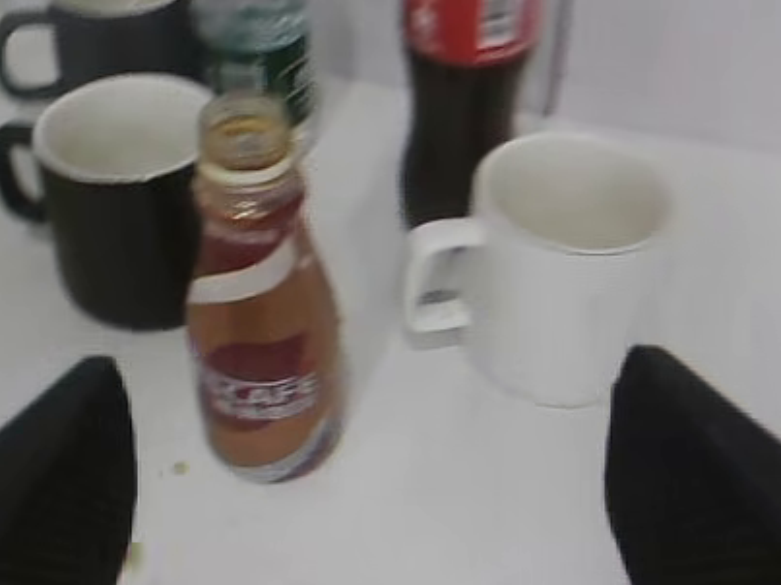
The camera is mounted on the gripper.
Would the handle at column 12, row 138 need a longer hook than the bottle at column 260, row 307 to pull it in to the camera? yes
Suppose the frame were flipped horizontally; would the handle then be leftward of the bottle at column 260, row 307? no
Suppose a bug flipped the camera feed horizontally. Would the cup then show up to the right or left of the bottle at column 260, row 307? left
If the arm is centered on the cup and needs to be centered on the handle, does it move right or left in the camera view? left
